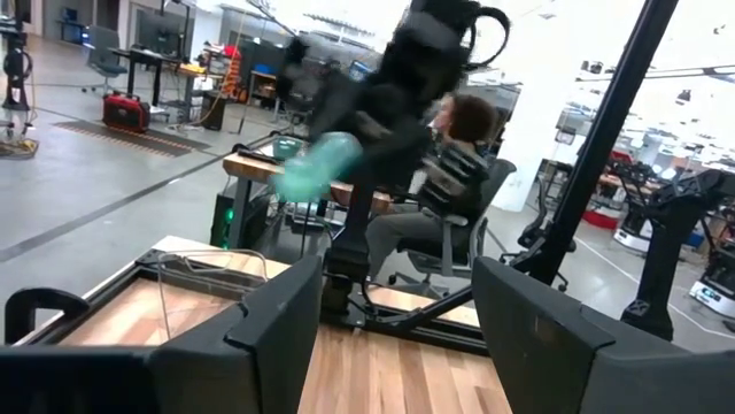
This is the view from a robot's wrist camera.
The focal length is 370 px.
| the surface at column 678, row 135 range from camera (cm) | 415.0 |
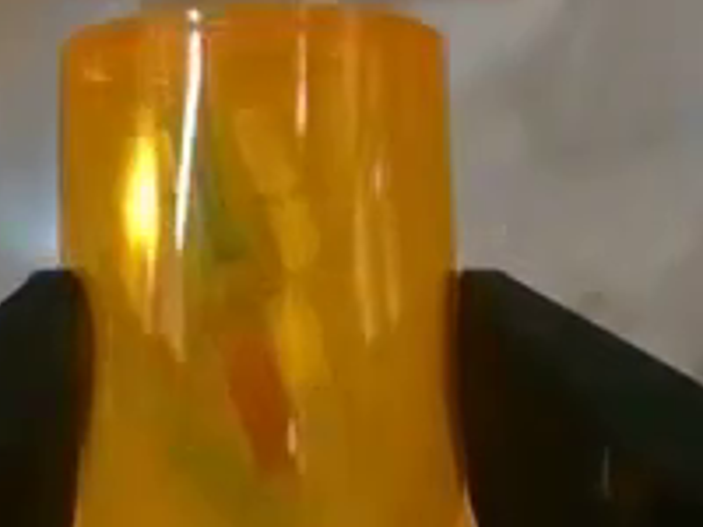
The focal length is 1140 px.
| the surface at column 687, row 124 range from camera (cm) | 20.8 |
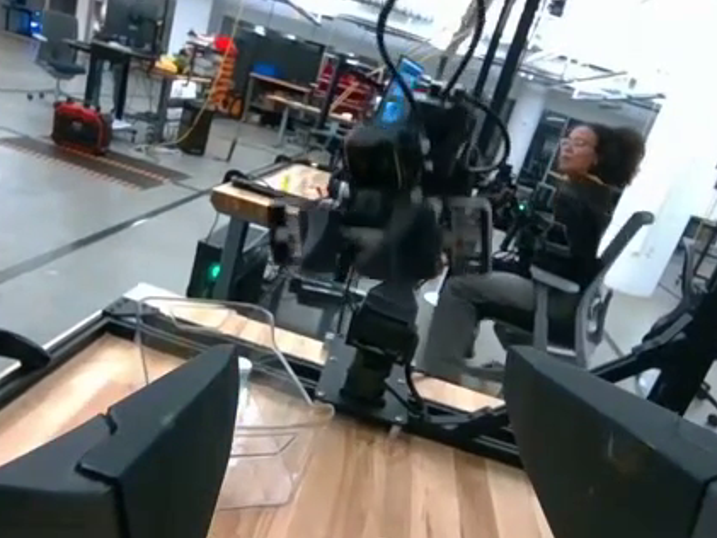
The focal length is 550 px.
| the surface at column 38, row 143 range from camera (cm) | 477.9 |
